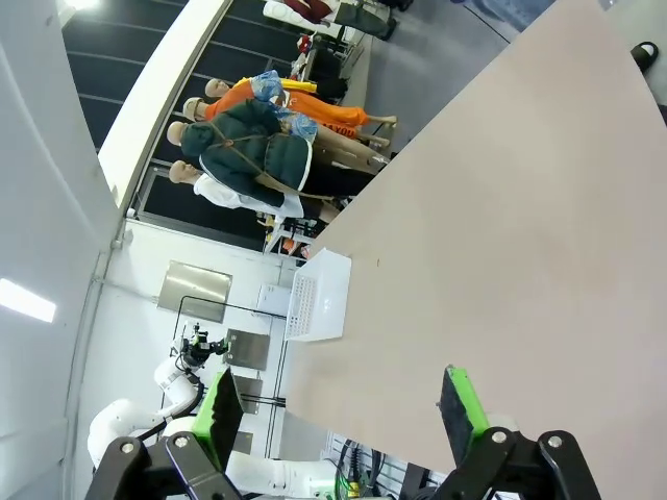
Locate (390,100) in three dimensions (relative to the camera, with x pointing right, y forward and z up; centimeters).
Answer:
(52.5, 333.4, 155.0)

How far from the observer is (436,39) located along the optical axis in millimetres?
2667

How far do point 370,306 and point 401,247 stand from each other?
0.142 meters

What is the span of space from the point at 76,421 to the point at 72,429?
15.6cm

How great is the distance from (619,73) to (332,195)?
82.96 inches

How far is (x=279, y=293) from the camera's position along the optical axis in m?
4.394

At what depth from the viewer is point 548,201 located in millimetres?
370

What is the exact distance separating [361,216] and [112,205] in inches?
138.96

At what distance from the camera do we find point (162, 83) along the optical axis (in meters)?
4.149

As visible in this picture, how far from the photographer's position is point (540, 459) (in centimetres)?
8.2

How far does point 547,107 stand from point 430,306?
0.326 metres

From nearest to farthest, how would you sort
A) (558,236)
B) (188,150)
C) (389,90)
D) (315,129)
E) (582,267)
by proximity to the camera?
(582,267) < (558,236) < (188,150) < (315,129) < (389,90)

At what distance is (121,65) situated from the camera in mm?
3929

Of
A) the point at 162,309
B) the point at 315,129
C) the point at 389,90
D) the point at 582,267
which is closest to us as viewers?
the point at 582,267

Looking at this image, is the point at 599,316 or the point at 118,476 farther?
the point at 599,316

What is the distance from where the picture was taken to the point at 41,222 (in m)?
2.033

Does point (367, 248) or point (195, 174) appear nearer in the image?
point (367, 248)

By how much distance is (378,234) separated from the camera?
799 mm

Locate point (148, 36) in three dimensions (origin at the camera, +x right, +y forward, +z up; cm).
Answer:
(-258.0, 413.5, 315.4)

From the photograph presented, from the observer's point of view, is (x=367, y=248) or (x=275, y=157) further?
(x=275, y=157)

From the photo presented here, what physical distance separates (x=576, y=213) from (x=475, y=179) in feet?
0.652

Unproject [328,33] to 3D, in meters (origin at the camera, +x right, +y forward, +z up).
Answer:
(-0.092, 5.115, 3.566)

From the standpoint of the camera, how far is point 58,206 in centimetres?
224.7
